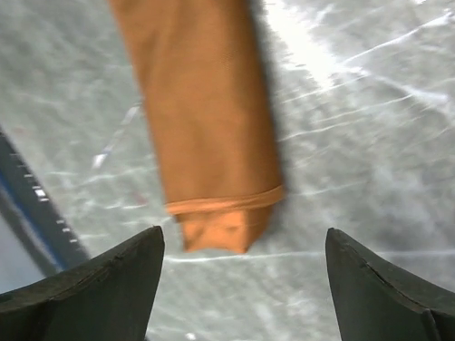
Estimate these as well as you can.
fingertips to the cloth seen at (187, 27) (inches): 5
